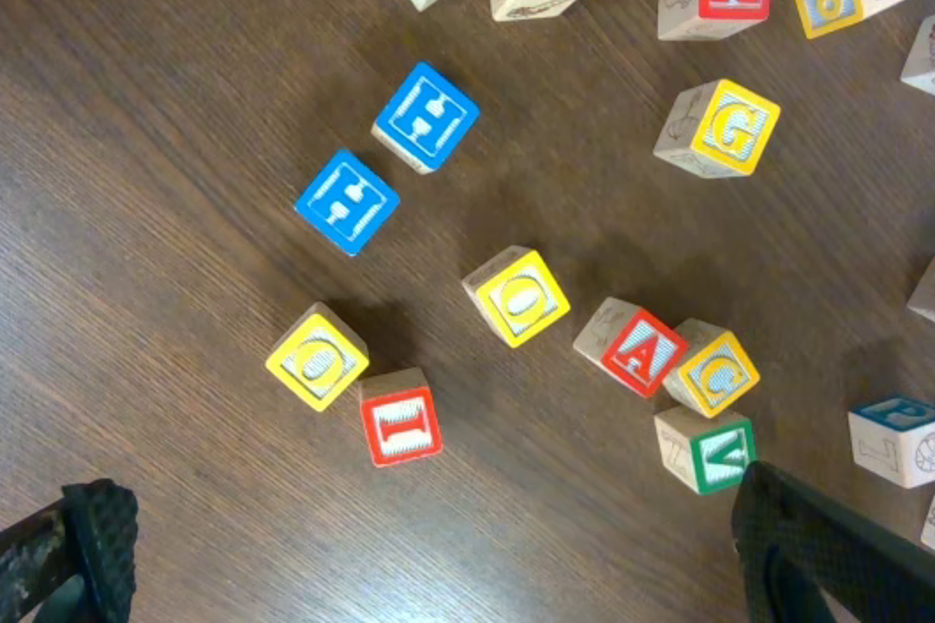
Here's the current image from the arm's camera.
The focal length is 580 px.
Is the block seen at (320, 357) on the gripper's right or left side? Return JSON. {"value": "left"}
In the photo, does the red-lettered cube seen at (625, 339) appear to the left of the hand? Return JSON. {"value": false}
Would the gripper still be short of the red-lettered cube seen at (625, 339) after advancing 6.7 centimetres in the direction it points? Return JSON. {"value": true}
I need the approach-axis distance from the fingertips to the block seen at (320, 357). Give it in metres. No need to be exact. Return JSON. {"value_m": 0.13}
